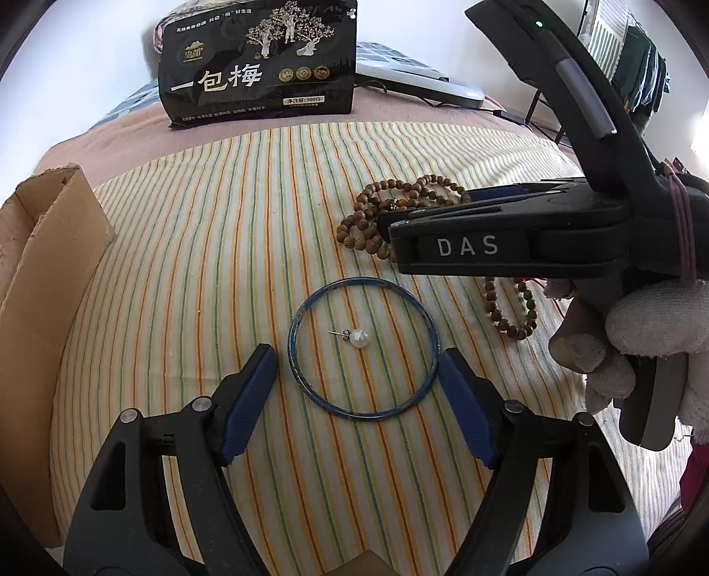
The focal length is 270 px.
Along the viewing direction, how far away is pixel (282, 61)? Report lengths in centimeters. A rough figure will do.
Around 22 centimeters.

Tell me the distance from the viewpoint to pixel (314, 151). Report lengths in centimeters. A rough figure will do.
Somewhere near 21 centimeters.

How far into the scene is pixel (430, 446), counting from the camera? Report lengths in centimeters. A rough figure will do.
Looks like 10 centimeters.

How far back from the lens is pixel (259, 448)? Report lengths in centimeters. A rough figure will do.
Approximately 9 centimeters.

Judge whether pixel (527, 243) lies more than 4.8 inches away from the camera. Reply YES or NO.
NO

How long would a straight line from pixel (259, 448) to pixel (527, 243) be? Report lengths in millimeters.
Estimated: 121 millimeters.

